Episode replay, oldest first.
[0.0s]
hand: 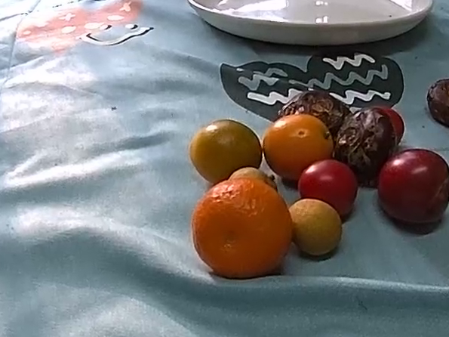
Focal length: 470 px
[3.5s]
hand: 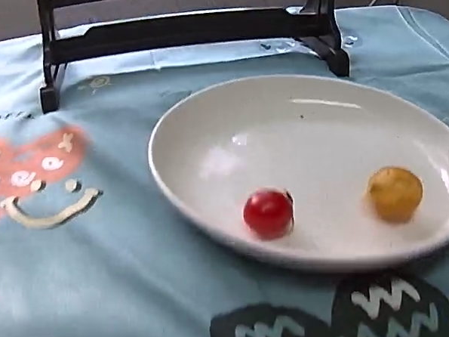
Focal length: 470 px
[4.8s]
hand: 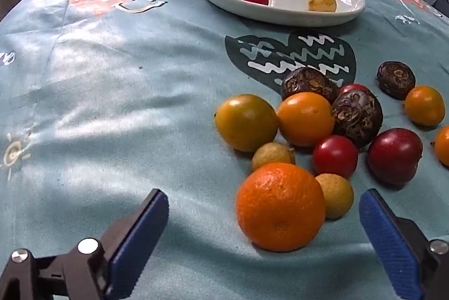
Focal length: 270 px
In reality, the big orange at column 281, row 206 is 4 cm wide.
